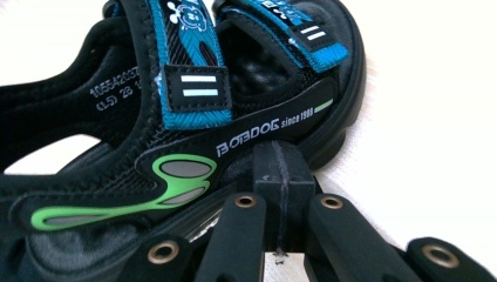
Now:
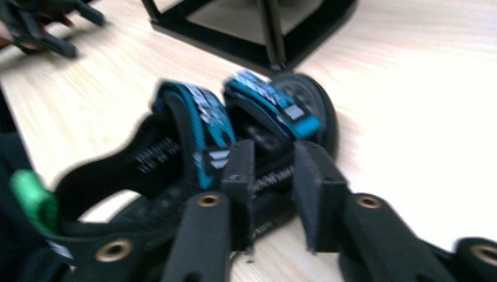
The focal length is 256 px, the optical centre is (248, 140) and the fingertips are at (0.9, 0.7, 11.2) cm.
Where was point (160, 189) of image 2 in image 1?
[126, 135]
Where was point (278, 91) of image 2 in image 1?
[290, 5]
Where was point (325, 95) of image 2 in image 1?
[353, 24]
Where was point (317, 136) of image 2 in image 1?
[341, 74]
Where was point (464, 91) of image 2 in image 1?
out of view
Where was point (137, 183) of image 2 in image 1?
[96, 127]
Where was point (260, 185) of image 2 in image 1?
[255, 130]
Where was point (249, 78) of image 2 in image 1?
out of view
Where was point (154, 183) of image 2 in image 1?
[119, 128]
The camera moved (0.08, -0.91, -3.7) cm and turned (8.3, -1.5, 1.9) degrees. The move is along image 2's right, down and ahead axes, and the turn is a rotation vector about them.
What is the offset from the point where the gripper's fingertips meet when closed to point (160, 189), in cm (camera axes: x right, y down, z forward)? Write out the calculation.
Match in image 1: (126, 135)
Lens distortion: small
With the camera's turn undone = (126, 135) rotated by (-8.3, 1.5, -1.9) degrees = (134, 176)
Disparity in x = 134 - 160 = -26 px
Pixels from centre = 134 - 248 = -114 px
Depth = (focal length × move right - pixels from centre × move ahead) / disparity = (256 × 0.08 - (-114) × (-3.7)) / (-26) = (20.48 - 421.8) / (-26) = -401.32 / (-26) = 15.4 cm
Right of the camera = (x - centre x) × depth / focal length = (160 - 248) × 15.4 / 256 = -5.3 cm
Down from the camera = (y - centre y) × depth / focal length = (189 - 140) × 15.4 / 256 = 2.9 cm
From the fingertips = (right, down, depth) - fingertips = (-5.3, 2.9, 15.4) - (0.9, 0.7, 11.2) = (-6.2, 2.2, 4.2) cm
Between the fingers? no
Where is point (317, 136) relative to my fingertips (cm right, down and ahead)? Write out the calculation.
Match in image 1: (341, 74)
Lens distortion: small
With the camera's turn undone = (341, 74) rotated by (-8.3, 1.5, -1.9) degrees = (344, 109)
Disparity in x = 344 - 317 = 27 px
Pixels from centre = 344 - 248 = 96 px
Depth = (focal length × move right - pixels from centre × move ahead) / disparity = (256 × 0.08 - 96 × (-3.7)) / 27 = (20.48 - (-355.2)) / 27 = 375.68 / 27 = 13.9 cm
Right of the camera = (x - centre x) × depth / focal length = (317 - 248) × 13.9 / 256 = 3.7 cm
Down from the camera = (y - centre y) × depth / focal length = (136 - 140) × 13.9 / 256 = -0.2 cm
From the fingertips = (right, down, depth) - fingertips = (3.7, -0.2, 13.9) - (0.9, 0.7, 11.2) = (2.8, -0.9, 2.7) cm
Between the fingers? no
